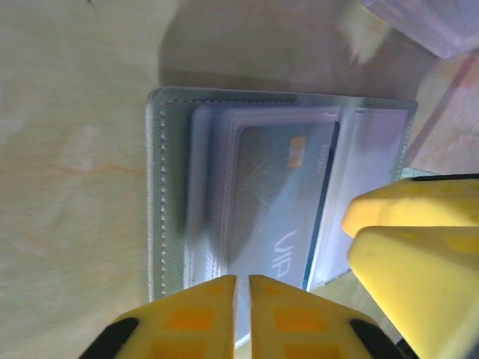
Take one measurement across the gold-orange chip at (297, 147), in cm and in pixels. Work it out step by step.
Real size ~ 1.1 cm
Edges: (294, 167), (299, 136)
Apparent size = sqrt((299 - 294)**2 + (167 - 136)**2) = 31 px
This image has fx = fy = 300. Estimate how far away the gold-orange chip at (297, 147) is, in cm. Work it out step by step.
Distance = focal length * real size / apparent size = 300 * 1.1 / 31 = 10.6 cm
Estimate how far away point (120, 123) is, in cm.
7.5
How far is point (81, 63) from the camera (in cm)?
6.6
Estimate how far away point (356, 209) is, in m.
0.120
